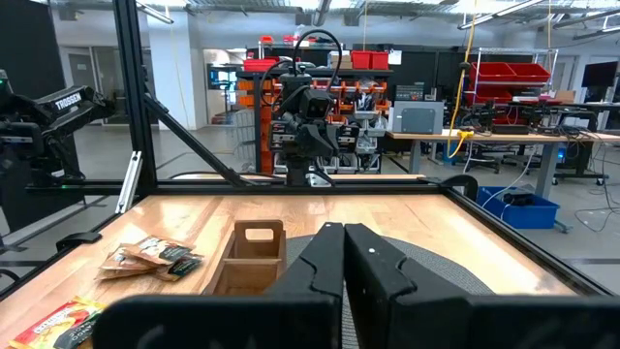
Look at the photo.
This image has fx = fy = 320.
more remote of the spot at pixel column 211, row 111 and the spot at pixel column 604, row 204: spot at pixel column 211, row 111
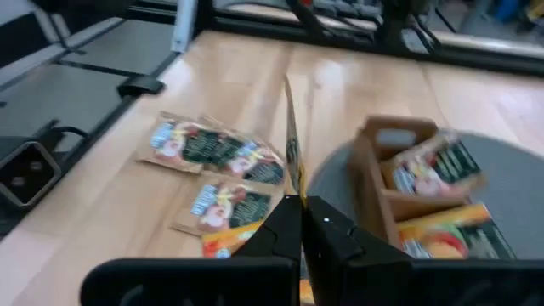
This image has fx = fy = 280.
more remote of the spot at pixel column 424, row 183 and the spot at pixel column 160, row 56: spot at pixel column 160, row 56
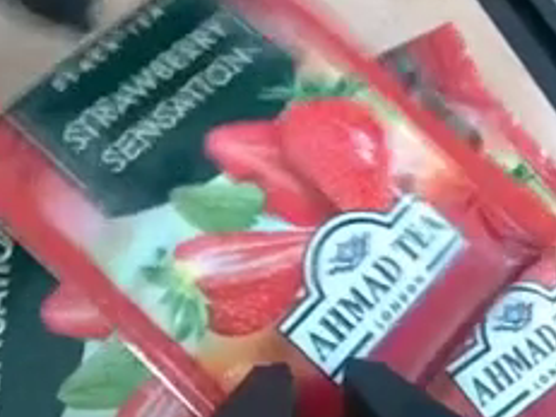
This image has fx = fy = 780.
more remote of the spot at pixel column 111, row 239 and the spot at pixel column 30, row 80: spot at pixel column 30, row 80
